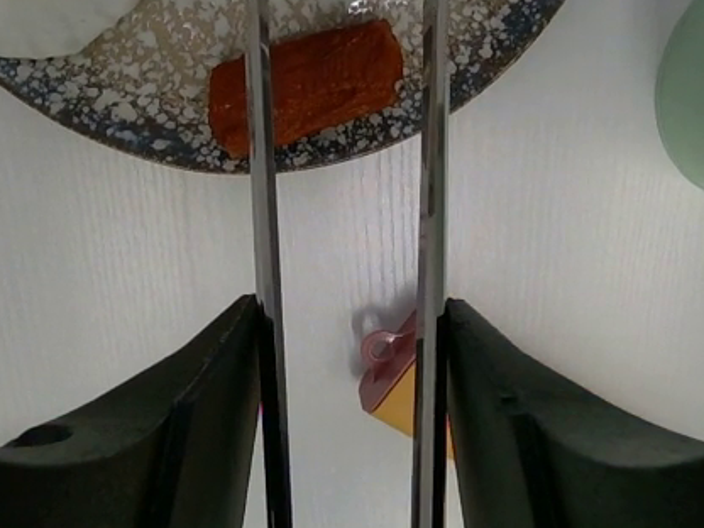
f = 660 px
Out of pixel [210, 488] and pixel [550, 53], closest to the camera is pixel [210, 488].
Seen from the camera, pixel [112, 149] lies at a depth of 260mm.
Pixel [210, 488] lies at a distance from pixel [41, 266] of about 210mm.
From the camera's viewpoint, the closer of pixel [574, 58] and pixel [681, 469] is pixel [681, 469].
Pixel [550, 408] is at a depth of 87mm.
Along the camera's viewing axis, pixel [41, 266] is 274mm out.
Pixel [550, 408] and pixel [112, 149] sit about 220mm from each other.
